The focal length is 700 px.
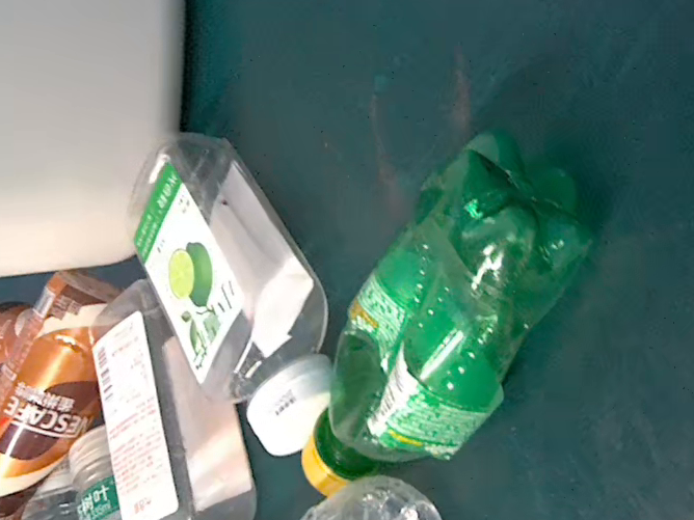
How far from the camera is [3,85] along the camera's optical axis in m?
0.349

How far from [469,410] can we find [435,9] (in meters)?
0.151

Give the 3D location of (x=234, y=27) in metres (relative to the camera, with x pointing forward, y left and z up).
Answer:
(0.391, 0.060, 0.124)

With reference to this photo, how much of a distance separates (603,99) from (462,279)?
78 mm

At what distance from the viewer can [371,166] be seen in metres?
0.315

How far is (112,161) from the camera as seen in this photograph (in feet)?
1.279

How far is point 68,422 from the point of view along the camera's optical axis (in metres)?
0.435

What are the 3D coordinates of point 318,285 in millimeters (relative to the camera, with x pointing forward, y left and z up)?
(335, 10, -9)

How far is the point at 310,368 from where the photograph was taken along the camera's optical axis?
0.312 metres

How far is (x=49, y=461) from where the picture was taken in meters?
0.438

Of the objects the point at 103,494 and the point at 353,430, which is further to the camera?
the point at 103,494

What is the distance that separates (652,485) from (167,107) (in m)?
0.311

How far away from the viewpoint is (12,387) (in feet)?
1.399

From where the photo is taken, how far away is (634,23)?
8.55 inches

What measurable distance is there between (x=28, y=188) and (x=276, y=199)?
0.386 feet

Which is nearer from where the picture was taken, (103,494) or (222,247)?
(222,247)

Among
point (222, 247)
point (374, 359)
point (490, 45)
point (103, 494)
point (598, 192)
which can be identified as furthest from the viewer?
point (103, 494)

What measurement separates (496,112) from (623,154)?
0.056 metres

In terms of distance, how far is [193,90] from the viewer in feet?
1.390

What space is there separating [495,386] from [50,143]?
0.823 feet

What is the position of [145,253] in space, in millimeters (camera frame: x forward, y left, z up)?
(379, 99, 6)

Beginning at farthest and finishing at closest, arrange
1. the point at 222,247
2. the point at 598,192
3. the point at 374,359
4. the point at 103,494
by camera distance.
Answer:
1. the point at 103,494
2. the point at 222,247
3. the point at 374,359
4. the point at 598,192
